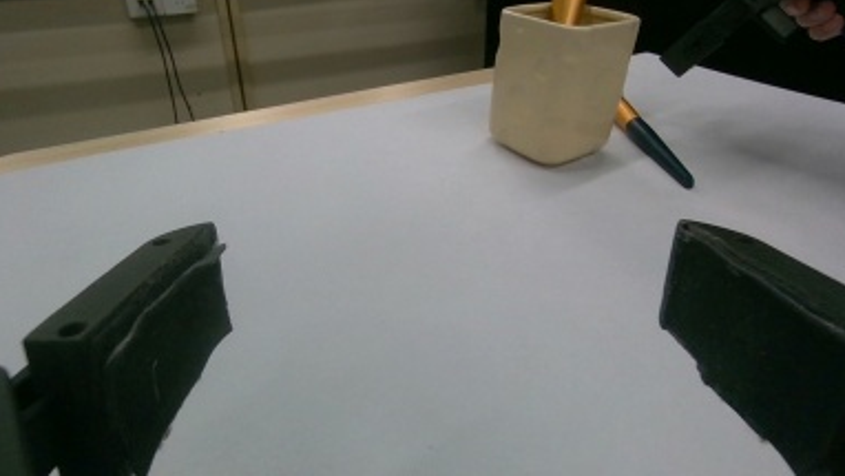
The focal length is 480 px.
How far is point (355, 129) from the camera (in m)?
0.439
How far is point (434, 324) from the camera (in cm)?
24.4
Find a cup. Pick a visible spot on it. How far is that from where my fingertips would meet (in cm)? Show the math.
Where the fingertips would meet: at (435, 242), depth ≈ 11.4 cm
Cup: at (560, 63), depth ≈ 33.4 cm
Forward = object depth − fingertip depth = 33.4 − 11.4 = 22.0 cm
Right of the fingertips ≈ 10.7 cm
Down from the fingertips ≈ -11.1 cm
Straight-line distance = √(forward² + right² + down²) = √(22.0² + 10.7² + (-11.1)²) = 26.9 cm
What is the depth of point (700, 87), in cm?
55.5
